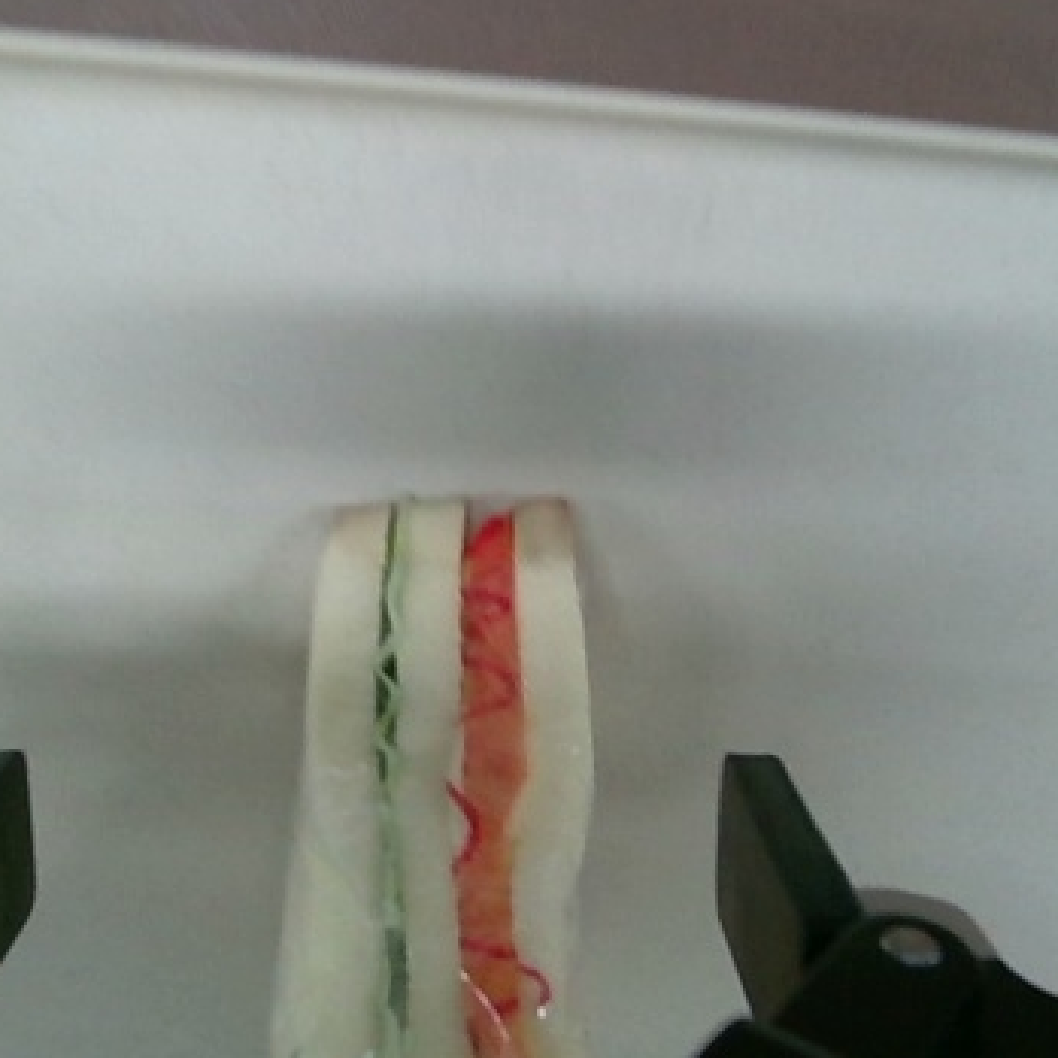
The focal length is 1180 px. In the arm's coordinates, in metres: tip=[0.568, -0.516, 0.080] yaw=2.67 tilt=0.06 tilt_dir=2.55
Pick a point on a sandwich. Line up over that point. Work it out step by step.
Sandwich: at (459, 823)
Going straight down, the gripper lands at: (386, 670)
Gap right in the picture: about 0.011 m
Gap up in the picture: about -0.020 m
Picture right, in the arm's axes = (cos(yaw), sin(yaw)) = (cos(2.67), sin(2.67)) = (-0.891, 0.454)
Picture up, in the arm's axes = (-sin(yaw), cos(yaw)) = (-0.454, -0.891)
Move = gap right * picture right + gap up * picture up = 0.011 * (-0.891, 0.454) + (-0.020) * (-0.454, -0.891) = (-0.001, 0.023) m
New position = tip + move = (0.568, -0.516) + (-0.001, 0.023) = (0.567, -0.493) m
Distance to move = sqrt((-0.001)^2 + 0.023^2) = 0.023 m
Lined up already (within 0.02 m)? 0.023 >= 0.02, so no
